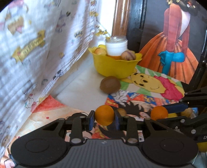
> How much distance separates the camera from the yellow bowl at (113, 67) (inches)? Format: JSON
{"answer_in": 12.4}
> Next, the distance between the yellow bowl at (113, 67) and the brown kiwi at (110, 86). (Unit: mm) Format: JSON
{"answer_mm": 75}
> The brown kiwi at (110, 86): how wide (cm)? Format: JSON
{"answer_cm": 6.4}
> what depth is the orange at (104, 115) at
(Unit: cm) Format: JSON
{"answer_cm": 13.6}
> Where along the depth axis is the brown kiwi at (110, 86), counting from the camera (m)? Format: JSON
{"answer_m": 0.283}
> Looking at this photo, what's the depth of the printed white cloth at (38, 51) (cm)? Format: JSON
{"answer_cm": 12.1}
